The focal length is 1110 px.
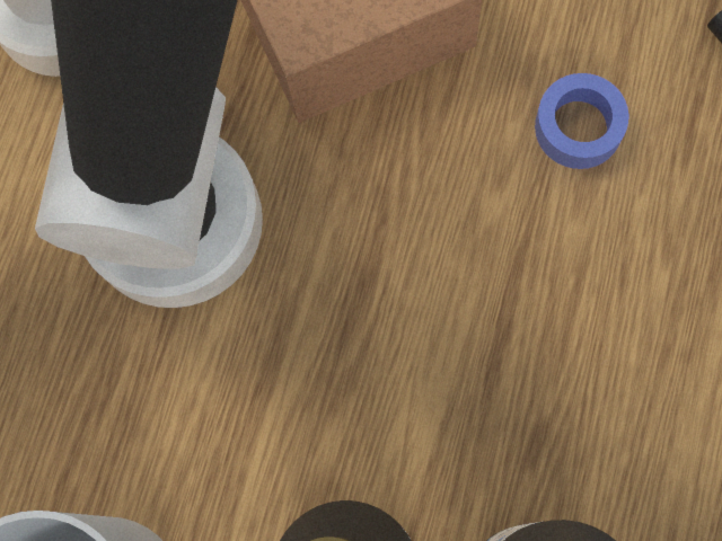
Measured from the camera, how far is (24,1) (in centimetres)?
59.5

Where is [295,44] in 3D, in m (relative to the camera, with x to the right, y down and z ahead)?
(-0.034, -0.117, 0.577)

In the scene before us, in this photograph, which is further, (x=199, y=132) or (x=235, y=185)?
(x=235, y=185)

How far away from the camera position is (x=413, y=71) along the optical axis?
63.9 cm

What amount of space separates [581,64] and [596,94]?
0.098ft

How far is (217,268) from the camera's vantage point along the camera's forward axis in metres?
0.584

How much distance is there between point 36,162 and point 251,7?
0.504ft

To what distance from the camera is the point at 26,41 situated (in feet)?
2.031

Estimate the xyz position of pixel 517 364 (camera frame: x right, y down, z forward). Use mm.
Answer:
(85, 51, 599)

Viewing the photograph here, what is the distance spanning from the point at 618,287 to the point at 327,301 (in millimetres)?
160

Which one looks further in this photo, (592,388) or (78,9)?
(592,388)

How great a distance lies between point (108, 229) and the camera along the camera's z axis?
49.0cm

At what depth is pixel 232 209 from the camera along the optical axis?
591mm

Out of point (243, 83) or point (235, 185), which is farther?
point (243, 83)

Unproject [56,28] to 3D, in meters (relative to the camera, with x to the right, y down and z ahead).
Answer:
(-0.094, -0.075, 0.347)

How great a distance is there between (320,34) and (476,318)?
0.568 ft

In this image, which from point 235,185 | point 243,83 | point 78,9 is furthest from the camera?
point 243,83

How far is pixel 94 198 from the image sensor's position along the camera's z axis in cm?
49.0

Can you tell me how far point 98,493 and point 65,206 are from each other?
0.177m

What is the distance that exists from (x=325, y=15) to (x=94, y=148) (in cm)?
19.4

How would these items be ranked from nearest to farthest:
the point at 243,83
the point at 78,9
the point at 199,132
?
the point at 78,9, the point at 199,132, the point at 243,83

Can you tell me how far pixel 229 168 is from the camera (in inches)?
23.47

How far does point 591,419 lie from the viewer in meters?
0.590
